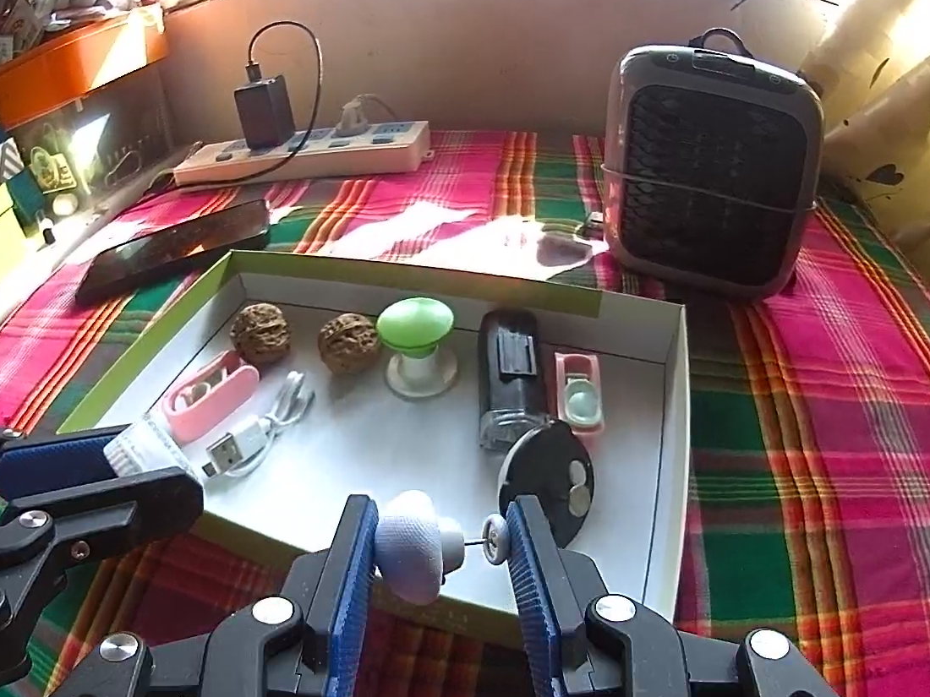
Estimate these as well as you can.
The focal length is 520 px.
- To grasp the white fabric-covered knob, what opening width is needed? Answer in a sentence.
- My estimate is 1.9 cm.
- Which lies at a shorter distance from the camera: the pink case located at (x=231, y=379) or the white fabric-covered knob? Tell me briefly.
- The white fabric-covered knob, by the look of it.
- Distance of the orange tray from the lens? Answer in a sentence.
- It's roughly 38.0 cm from the lens.
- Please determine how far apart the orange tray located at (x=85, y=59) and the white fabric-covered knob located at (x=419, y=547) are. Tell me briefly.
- approx 59.5 cm
